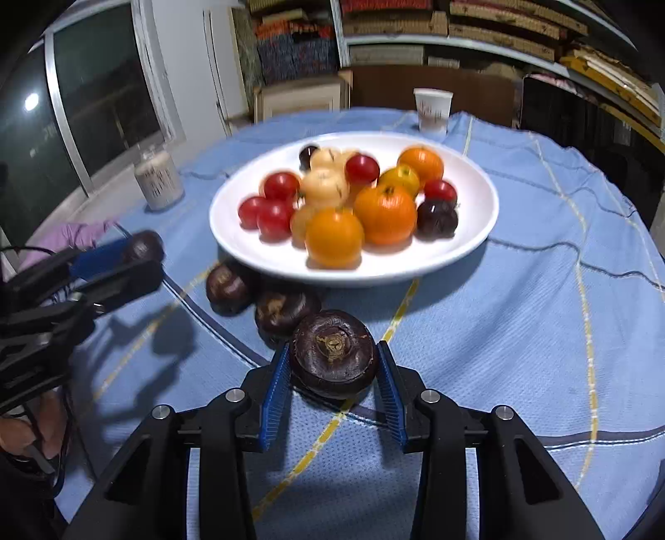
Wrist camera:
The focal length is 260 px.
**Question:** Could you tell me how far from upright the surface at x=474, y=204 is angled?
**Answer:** 48°

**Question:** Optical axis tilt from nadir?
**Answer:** 45°

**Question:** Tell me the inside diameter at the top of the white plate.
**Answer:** 24.8 cm

